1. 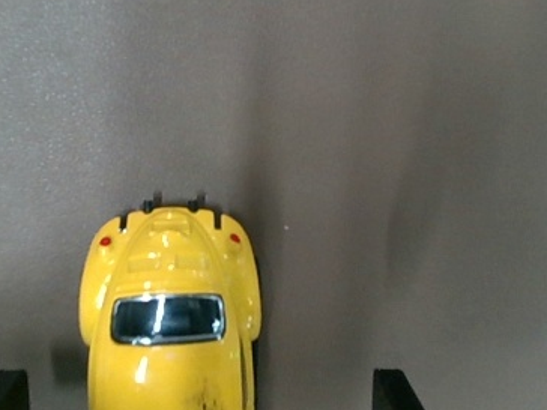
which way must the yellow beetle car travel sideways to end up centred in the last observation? Right
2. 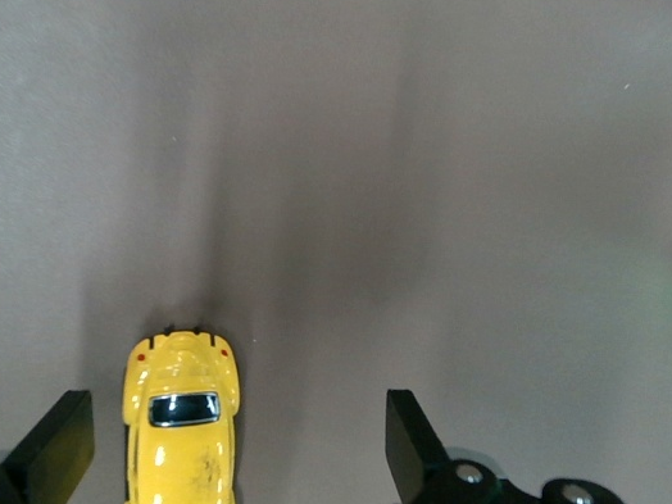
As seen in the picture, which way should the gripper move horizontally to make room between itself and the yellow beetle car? Right
